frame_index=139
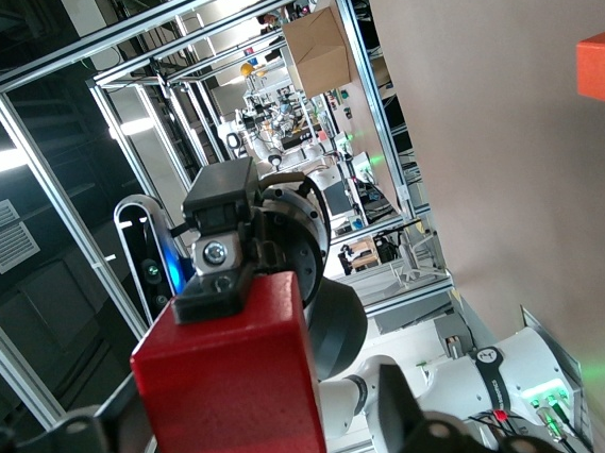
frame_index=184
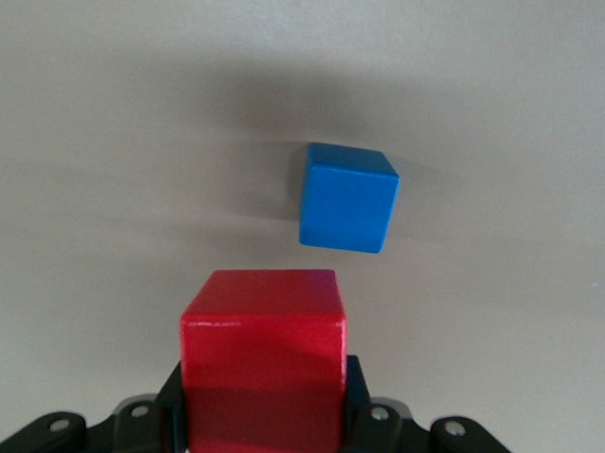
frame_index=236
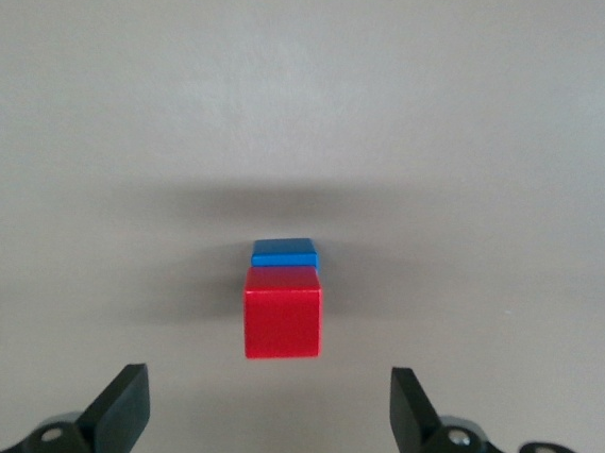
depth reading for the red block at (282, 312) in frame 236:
25.9 cm
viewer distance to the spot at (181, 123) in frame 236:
32.4 cm
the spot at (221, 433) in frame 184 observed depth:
12.6 cm
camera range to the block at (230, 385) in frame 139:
12.6 cm
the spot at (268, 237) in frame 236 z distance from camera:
34.8 cm
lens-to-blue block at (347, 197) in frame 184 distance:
22.5 cm
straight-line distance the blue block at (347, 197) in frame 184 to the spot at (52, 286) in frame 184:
23.3 cm
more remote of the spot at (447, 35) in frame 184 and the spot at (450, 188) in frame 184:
the spot at (450, 188) in frame 184
